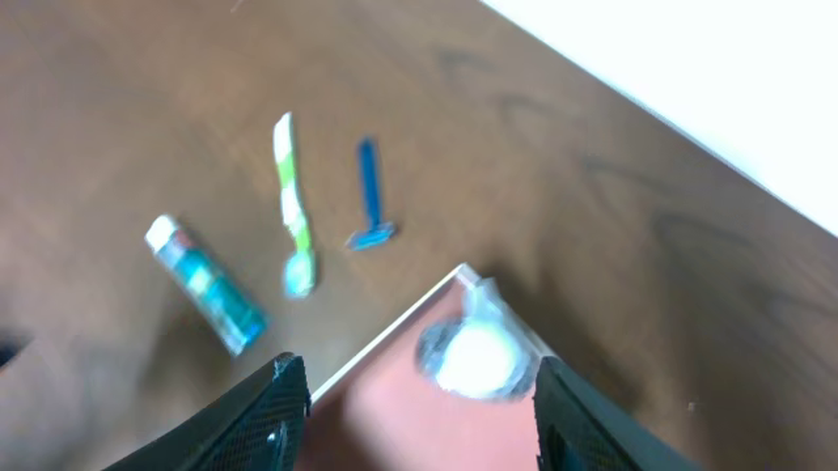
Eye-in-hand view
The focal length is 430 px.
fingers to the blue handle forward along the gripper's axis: 37cm
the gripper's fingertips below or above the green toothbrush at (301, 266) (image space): Below
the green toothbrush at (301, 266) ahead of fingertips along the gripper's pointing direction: 28cm
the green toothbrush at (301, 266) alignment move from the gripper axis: Left: 11cm / down: 12cm
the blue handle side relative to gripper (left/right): Left
